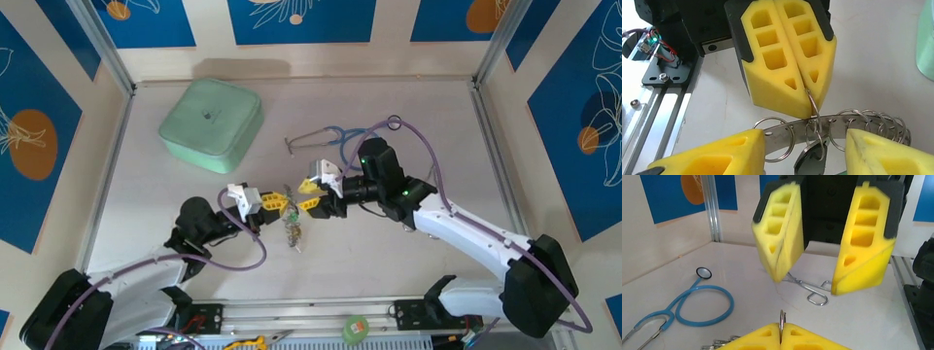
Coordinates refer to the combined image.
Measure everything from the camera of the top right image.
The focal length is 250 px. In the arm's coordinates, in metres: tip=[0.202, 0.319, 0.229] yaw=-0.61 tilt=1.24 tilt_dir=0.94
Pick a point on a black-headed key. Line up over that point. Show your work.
Black-headed key: pixel (808, 168)
Spot straight below the gripper: (803, 168)
Error right in the picture ≈ 0.003 m
Error up in the picture ≈ 0.001 m
Picture right, in the arm's axes = (cos(yaw), sin(yaw)) = (cos(-0.61), sin(-0.61)) = (0.820, -0.573)
Picture up, in the arm's axes = (-sin(yaw), cos(yaw)) = (0.573, 0.820)
Move = error right × picture right + error up × picture up = 0.003 × (0.820, -0.573) + 0.001 × (0.573, 0.820) = (0.003, -0.001) m
Target = tip + move = (0.202, 0.319) + (0.003, -0.001) = (0.205, 0.318) m
Distance to move = √(0.003² + (-0.001)²) = 0.003 m
Lined up before moving (within 0.02 m)? 0.003 < 0.02, so yes
